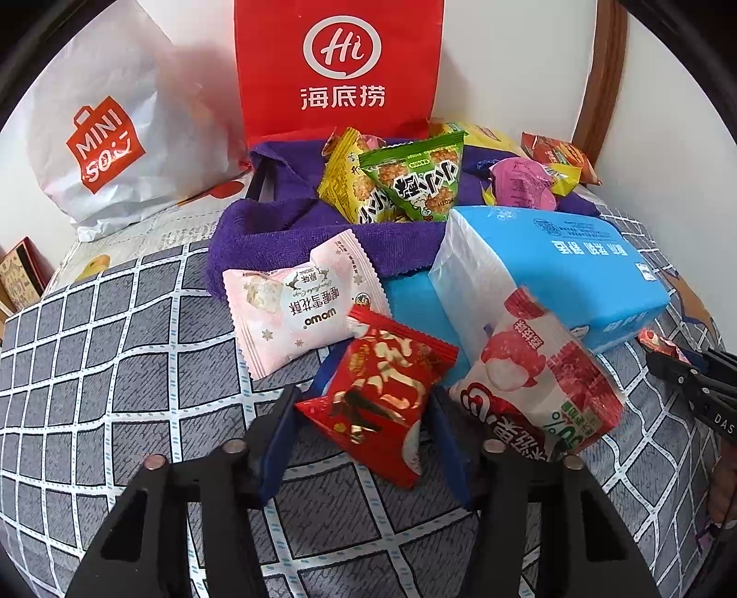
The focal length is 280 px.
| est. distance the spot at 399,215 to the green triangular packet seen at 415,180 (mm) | 31 |
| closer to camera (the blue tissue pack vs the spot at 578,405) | spot at 578,405 |
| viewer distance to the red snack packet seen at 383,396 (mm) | 100 |
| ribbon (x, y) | Not in the image. |
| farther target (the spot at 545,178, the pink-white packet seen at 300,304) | spot at 545,178 |
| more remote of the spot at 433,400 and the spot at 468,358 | spot at 468,358 |
